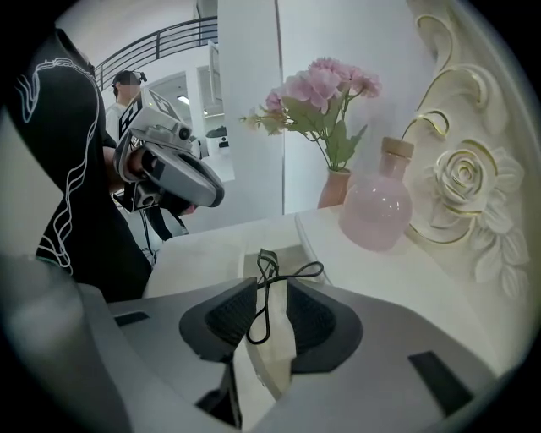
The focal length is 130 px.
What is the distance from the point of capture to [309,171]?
0.41 m

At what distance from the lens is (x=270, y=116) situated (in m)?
0.15

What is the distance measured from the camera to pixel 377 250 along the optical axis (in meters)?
0.11

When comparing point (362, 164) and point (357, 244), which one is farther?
point (362, 164)

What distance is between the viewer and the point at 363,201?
11.3 cm

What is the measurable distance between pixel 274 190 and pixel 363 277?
62.7 cm

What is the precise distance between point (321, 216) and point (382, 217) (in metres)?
0.08

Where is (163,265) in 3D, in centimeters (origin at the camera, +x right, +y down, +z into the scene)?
(-22.4, 10.2, 21.1)

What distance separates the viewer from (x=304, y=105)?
0.397 feet

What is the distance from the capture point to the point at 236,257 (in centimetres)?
23.1

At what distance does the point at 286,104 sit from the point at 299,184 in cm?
40.0

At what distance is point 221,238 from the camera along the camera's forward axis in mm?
276

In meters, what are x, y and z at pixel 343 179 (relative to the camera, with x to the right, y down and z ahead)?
(0.127, -0.064, 0.201)

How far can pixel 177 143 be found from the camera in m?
0.14

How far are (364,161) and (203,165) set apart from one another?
26.8 centimetres

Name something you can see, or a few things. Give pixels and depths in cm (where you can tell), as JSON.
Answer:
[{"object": "pink round bottle", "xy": [375, 208], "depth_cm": 10.2}, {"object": "black eyelash curler", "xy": [268, 258]}, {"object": "small open drawer", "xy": [292, 251], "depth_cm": 16.8}]

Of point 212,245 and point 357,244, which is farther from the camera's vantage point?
point 212,245

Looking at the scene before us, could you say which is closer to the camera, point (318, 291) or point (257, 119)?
point (318, 291)
